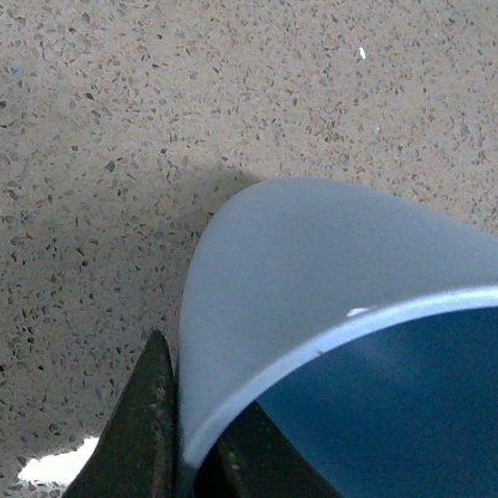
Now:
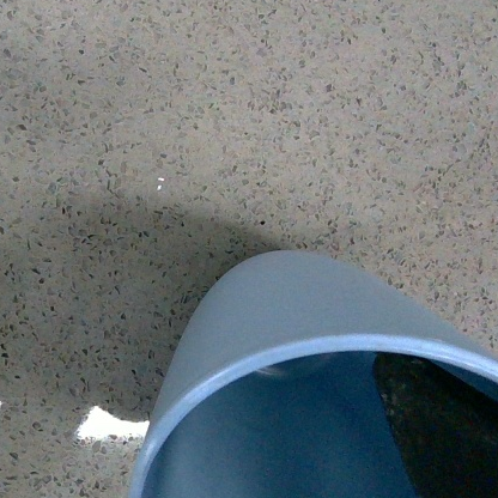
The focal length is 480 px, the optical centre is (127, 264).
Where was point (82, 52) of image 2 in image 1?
[161, 37]
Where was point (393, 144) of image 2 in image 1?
[424, 193]
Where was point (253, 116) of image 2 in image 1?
[310, 139]
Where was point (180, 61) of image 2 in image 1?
[251, 71]
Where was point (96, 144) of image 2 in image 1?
[163, 130]
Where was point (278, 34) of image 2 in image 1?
[338, 69]
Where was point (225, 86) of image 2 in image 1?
[289, 105]
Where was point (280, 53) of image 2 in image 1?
[339, 87]
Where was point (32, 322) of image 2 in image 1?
[71, 306]
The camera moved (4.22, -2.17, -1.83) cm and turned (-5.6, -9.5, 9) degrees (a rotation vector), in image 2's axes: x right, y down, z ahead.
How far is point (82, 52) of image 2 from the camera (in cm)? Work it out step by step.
Same point in image 1: (161, 37)
Lens distortion: small
With the camera's turn undone = (161, 37) rotated by (5.6, 9.5, -9) degrees = (203, -38)
Shift in x = 203 - 82 = 121 px
Pixels from centre = 203 - 127 = 76 px
Depth = (focal length · move right - pixels from centre · move ahead) / shift = (480 · 4.22 - 76 · (-1.83)) / 121 = (2025.6 - (-139.08)) / 121 = 2164.68 / 121 = 17.9 cm
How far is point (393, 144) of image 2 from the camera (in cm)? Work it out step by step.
Same point in image 1: (424, 193)
Lens distortion: small
With the camera's turn undone = (424, 193) rotated by (5.6, 9.5, -9) degrees = (536, 71)
Shift in x = 536 - 393 = 143 px
Pixels from centre = 536 - 127 = 409 px
Depth = (focal length · move right - pixels from centre · move ahead) / shift = (480 · 4.22 - 409 · (-1.83)) / 143 = (2025.6 - (-748.47)) / 143 = 2774.07 / 143 = 19.4 cm
